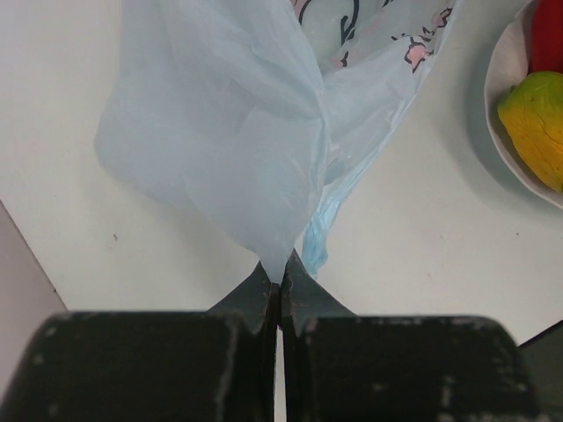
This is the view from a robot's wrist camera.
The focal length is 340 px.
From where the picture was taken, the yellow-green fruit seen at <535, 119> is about 23.6cm away.
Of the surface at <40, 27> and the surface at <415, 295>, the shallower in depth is the surface at <415, 295>.
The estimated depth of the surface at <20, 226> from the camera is 41.0cm.
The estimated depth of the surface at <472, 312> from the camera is 31.6cm.
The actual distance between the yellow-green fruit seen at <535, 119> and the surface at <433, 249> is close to 13.7cm.
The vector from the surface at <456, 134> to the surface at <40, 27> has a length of 48.5cm.
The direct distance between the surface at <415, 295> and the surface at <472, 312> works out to 5.3cm.
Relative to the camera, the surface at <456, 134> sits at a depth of 31.9cm.
